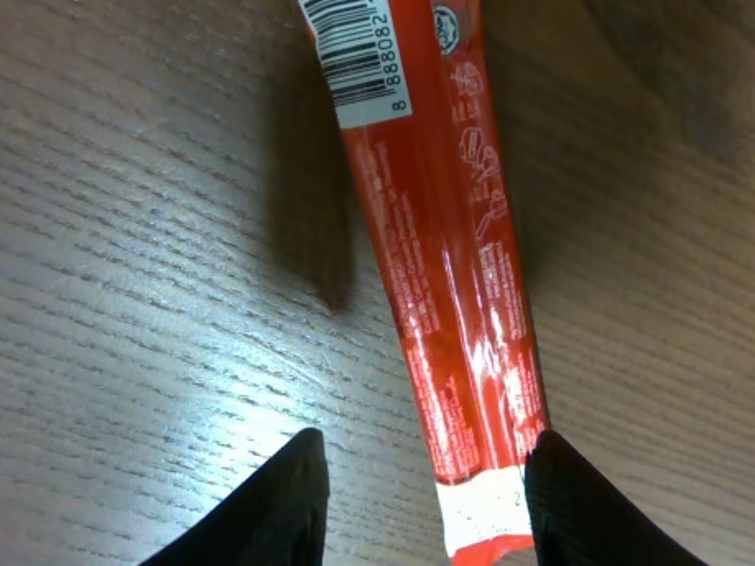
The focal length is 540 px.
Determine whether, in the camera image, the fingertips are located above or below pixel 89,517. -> The fingertips appear above pixel 89,517 in the camera image.
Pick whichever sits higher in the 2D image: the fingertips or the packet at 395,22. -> In the 2D image, the packet at 395,22 appears higher than the fingertips.
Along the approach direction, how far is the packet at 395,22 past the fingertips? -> 0.9 in in the pointing direction.
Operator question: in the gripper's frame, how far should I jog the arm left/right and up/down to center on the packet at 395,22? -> The gripper should go 0.1 in left and 2.8 in up.
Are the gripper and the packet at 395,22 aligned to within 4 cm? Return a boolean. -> False
